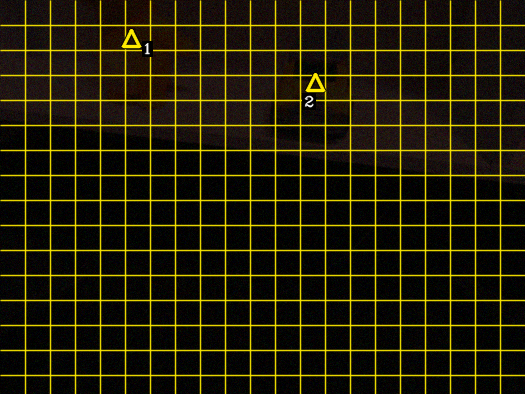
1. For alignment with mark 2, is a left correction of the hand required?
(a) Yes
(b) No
b
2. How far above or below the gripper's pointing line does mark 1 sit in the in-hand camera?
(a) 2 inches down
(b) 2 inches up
b
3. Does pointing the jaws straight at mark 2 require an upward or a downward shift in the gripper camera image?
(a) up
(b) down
a
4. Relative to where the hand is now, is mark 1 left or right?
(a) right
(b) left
b
